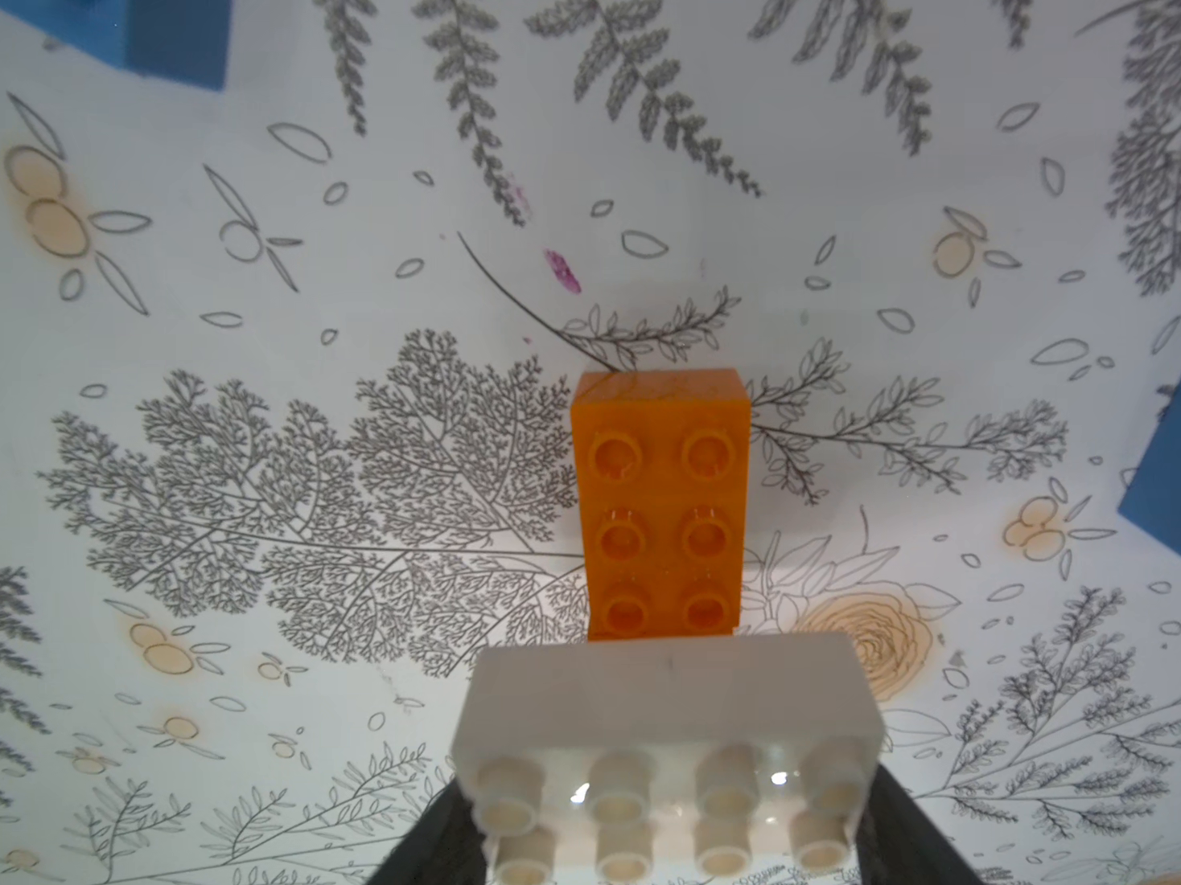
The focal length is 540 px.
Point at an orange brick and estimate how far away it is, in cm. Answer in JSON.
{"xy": [664, 427], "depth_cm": 9.3}
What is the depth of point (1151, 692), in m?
0.153
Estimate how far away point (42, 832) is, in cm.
16.5
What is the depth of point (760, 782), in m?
0.079
